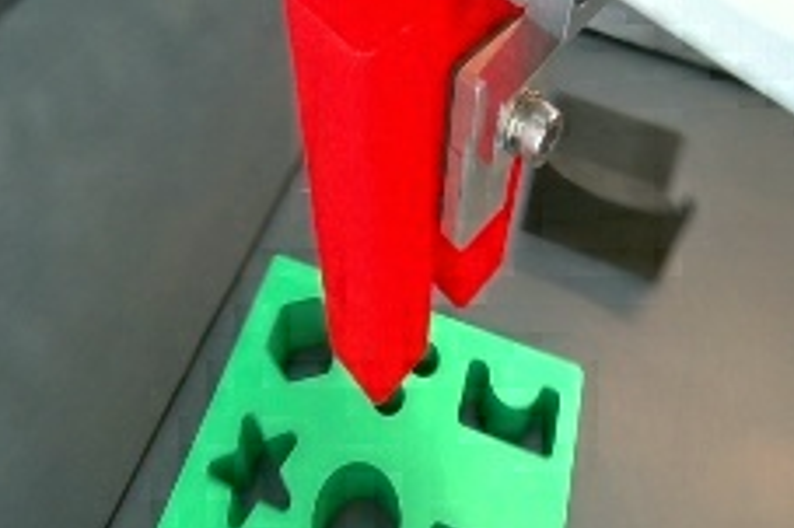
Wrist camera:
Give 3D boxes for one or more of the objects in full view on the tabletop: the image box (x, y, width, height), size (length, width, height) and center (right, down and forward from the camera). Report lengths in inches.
dark gray notched block: [525, 94, 168, 186], [4.5, 4.3, 2.4], [7.2, -2.2, 18.6] in

